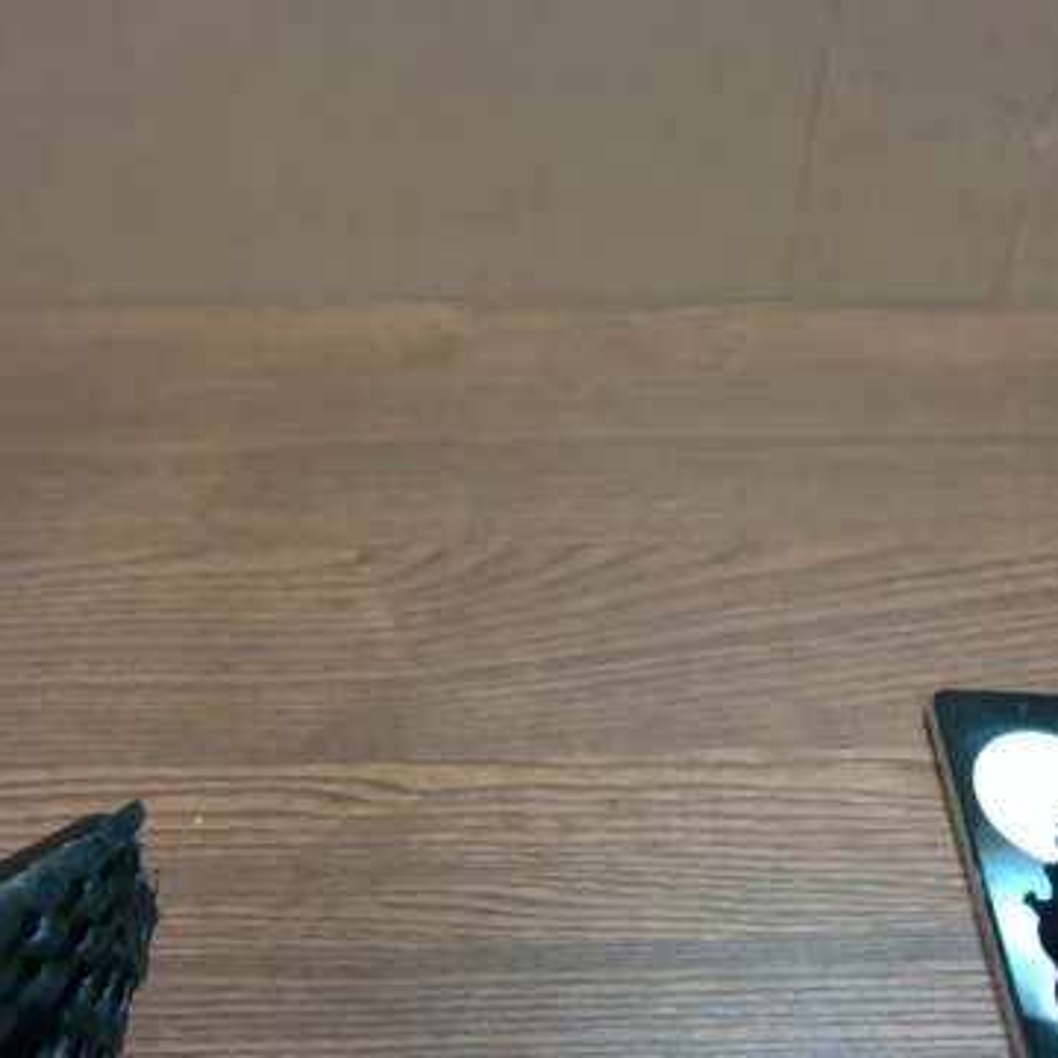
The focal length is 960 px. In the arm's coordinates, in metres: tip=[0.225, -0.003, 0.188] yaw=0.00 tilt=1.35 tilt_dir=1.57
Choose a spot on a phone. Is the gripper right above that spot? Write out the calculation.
Phone: at (1033, 750)
Spot straight below the gripper: below the picture
Gap right in the picture ≈ 0.166 m
Gap up in the picture ≈ 0.174 m
Picture right, in the arm's axes = (cos(yaw), sin(yaw)) = (cos(0.00), sin(0.00)) = (1.000, 0.000)
Picture up, in the arm's axes = (-sin(yaw), cos(yaw)) = (0.000, 1.000)
Move = gap right * picture right + gap up * picture up = 0.166 * (1.000, 0.000) + 0.174 * (0.000, 1.000) = (0.166, 0.174) m
New position = tip + move = (0.225, -0.003) + (0.166, 0.174) = (0.391, 0.171) m
Length of the move = sqrt(0.166^2 + 0.174^2) = 0.240 m
Lined up (within 0.02 m)? 0.240 >= 0.02, so no
